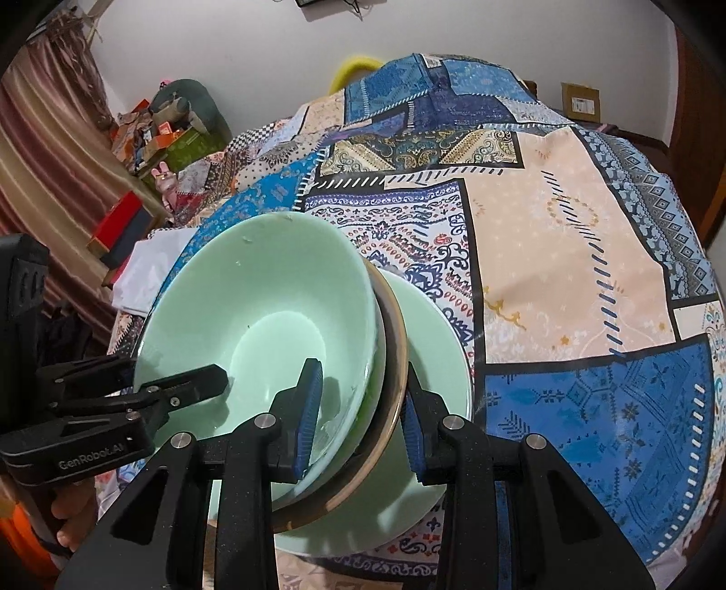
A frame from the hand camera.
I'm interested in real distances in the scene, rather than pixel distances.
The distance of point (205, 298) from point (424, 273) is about 148 millimetres.
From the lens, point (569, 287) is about 155 millimetres away.
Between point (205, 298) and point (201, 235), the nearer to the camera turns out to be point (205, 298).
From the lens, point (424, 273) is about 195 millimetres away.
